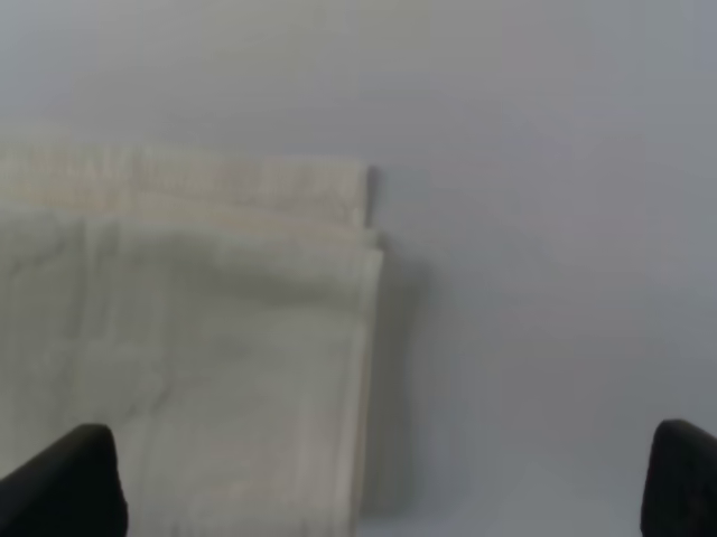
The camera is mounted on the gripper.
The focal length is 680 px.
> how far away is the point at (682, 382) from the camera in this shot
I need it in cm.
26.9 cm.
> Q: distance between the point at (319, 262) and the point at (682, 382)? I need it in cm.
15.1 cm.
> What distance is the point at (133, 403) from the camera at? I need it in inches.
9.2 in.
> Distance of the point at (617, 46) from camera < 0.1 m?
No.
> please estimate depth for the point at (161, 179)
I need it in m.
0.240 m.
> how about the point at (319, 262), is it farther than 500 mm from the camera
No.
